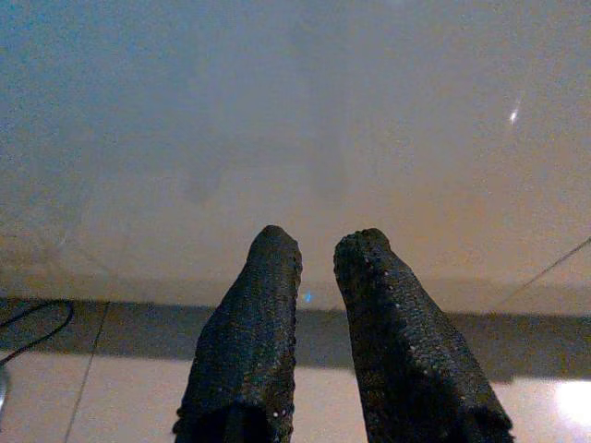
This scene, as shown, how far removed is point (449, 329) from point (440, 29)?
154mm

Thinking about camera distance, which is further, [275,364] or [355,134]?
[355,134]

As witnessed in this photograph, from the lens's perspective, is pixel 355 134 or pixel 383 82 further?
pixel 355 134

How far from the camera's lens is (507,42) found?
173 mm

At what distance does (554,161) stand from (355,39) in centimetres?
16.9

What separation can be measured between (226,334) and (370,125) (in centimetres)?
18.6

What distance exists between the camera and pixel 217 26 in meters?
0.17

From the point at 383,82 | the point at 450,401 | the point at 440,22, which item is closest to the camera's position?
the point at 450,401

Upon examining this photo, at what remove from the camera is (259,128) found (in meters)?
0.23

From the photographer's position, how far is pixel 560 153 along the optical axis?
0.24 metres

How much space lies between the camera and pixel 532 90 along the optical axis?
197 millimetres

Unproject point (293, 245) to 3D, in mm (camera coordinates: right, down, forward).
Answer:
(-1, 7, 93)

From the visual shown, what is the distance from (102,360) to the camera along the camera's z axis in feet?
2.36

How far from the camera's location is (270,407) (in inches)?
2.22

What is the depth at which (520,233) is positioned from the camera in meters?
0.34

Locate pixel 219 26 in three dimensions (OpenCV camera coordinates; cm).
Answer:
(-3.6, -8.9, 17.2)

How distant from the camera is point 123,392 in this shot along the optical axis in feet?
2.25

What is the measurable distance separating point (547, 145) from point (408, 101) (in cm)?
10.3

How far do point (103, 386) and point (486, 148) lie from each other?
0.76m

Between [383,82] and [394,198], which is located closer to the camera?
[383,82]

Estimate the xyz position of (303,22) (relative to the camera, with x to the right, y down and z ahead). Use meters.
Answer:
(0.003, -0.089, 0.169)

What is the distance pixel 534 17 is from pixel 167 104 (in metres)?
0.19

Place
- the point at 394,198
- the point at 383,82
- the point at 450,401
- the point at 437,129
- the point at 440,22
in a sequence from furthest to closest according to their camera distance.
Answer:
1. the point at 394,198
2. the point at 437,129
3. the point at 383,82
4. the point at 440,22
5. the point at 450,401
